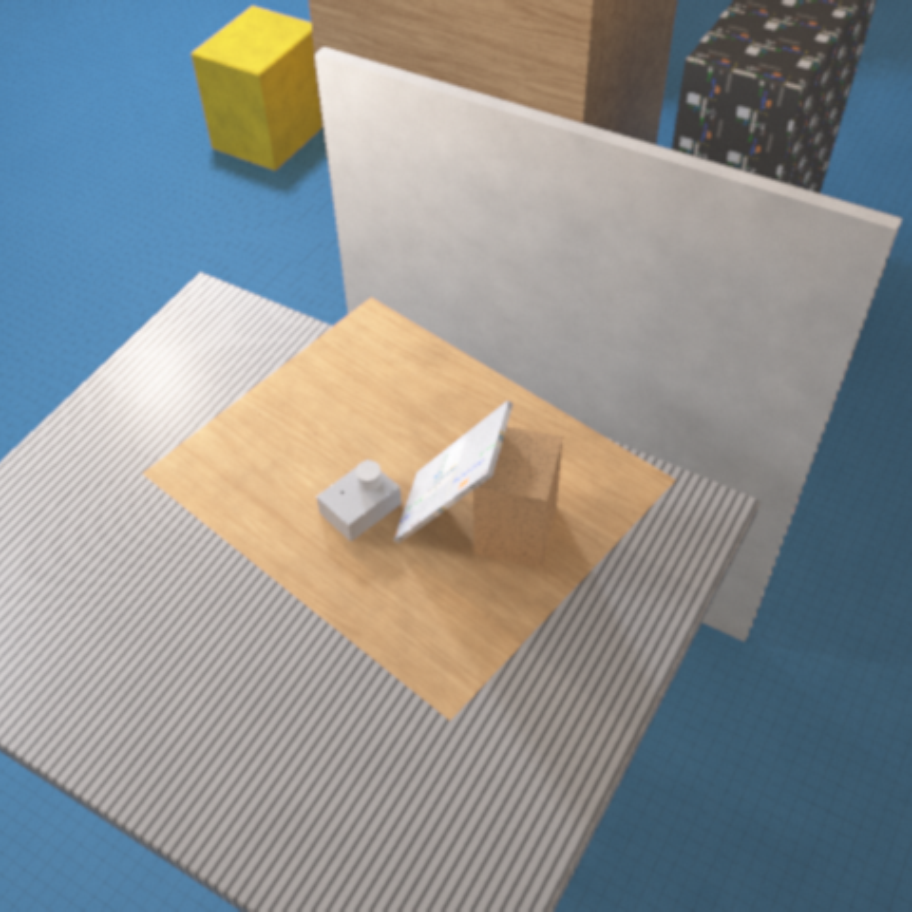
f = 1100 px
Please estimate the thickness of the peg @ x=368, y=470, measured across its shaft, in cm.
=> Around 2.5cm
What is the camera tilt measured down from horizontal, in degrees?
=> Around 51 deg
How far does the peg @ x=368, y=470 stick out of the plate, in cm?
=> Around 1.8cm
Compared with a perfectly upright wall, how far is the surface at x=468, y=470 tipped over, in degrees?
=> Around 35 deg
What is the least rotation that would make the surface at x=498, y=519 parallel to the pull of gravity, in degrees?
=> Around 0 deg
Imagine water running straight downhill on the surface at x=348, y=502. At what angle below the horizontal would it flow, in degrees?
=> Around 0 deg
